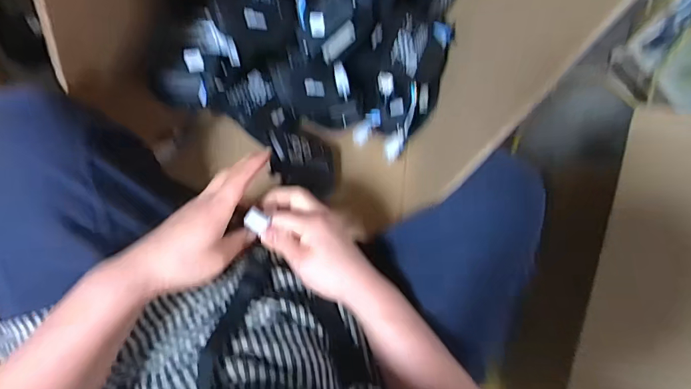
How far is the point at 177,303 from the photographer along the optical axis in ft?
1.31

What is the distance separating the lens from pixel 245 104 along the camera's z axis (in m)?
0.58

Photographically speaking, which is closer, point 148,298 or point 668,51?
point 148,298

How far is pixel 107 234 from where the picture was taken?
375 millimetres

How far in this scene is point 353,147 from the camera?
0.64 metres

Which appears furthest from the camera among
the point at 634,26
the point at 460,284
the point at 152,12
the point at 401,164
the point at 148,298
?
the point at 634,26

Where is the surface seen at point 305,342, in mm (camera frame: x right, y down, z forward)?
(-38, 140, 385)

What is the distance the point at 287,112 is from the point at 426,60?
0.750 ft

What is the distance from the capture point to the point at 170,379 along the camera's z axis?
0.35 m

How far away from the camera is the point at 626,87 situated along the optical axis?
34.02 inches

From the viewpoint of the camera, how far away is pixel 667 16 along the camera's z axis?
0.83m

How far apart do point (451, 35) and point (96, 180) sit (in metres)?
0.54

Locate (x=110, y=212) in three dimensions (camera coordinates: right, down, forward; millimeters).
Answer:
(-220, 17, 379)

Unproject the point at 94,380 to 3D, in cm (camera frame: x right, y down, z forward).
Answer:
(-20.0, 14.8, 32.3)

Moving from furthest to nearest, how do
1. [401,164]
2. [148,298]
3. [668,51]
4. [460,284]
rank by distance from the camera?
[668,51] → [401,164] → [460,284] → [148,298]

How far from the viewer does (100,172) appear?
379mm

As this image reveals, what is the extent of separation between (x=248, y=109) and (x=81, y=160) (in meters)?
0.25

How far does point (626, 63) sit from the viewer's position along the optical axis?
0.86 m

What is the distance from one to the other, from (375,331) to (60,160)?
0.32 metres

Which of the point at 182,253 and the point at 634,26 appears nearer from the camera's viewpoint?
the point at 182,253

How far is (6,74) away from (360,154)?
65.6cm

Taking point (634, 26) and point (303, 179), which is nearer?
point (303, 179)

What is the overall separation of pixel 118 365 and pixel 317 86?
1.435 ft
